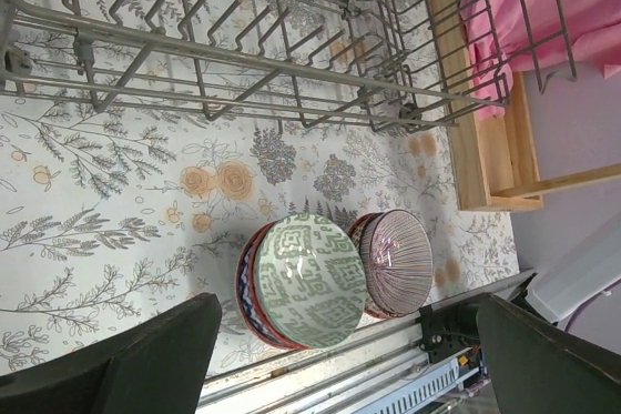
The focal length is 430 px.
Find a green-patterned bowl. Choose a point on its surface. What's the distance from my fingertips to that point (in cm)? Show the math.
Where the fingertips would meet: at (347, 297), depth ~ 14.9 cm
Green-patterned bowl: at (308, 275), depth ~ 42.4 cm
Ahead = object depth - fingertip depth = 42.4 - 14.9 = 27.5 cm
Right of the fingertips ~ -4.5 cm
Down from the fingertips ~ 1.3 cm
Straight-line distance = sqrt(ahead**2 + right**2 + down**2) = sqrt(27.5**2 + (-4.5)**2 + 1.3**2) = 27.9 cm
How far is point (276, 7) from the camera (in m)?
0.500
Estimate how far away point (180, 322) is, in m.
0.116
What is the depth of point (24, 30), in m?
0.322
